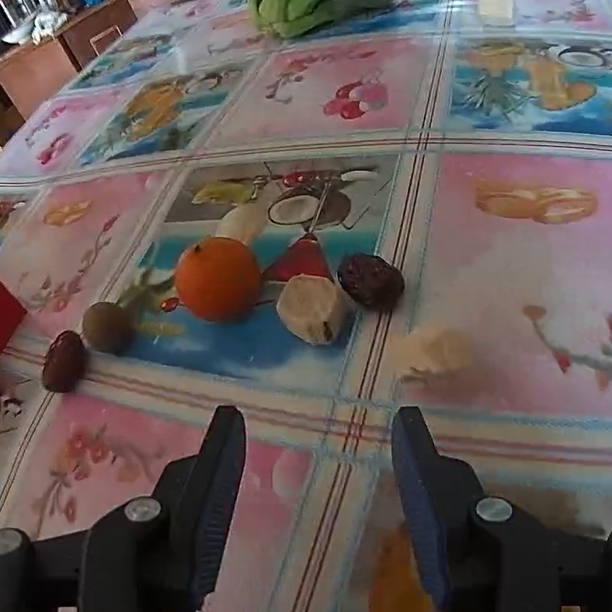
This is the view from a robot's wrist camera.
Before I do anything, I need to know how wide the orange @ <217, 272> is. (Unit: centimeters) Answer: 3 cm
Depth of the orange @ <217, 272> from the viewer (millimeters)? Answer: 175 mm
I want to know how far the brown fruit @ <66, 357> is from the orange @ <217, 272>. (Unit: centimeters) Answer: 8 cm
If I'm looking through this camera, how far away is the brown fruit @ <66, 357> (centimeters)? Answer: 19 cm
